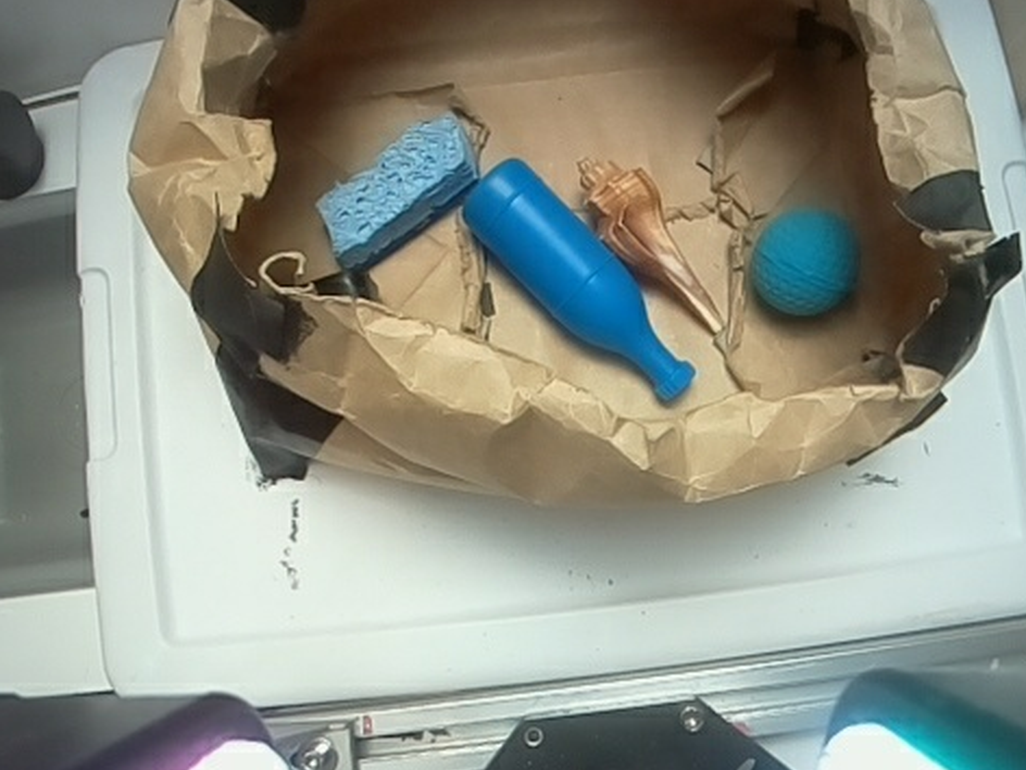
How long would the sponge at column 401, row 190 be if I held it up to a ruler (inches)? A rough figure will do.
3 in
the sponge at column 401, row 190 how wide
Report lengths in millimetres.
31 mm
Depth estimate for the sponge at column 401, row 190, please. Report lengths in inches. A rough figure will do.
11 in
